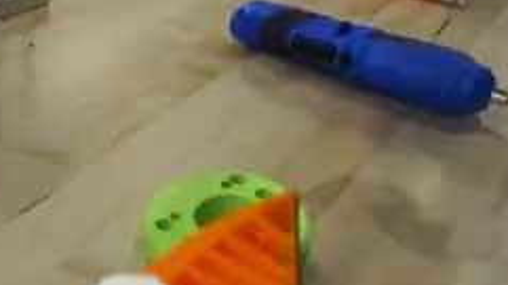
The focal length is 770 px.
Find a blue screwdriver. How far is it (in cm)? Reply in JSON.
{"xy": [416, 70], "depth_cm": 54.0}
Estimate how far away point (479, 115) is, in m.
0.572
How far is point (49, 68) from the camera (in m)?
0.551
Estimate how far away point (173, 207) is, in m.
0.410
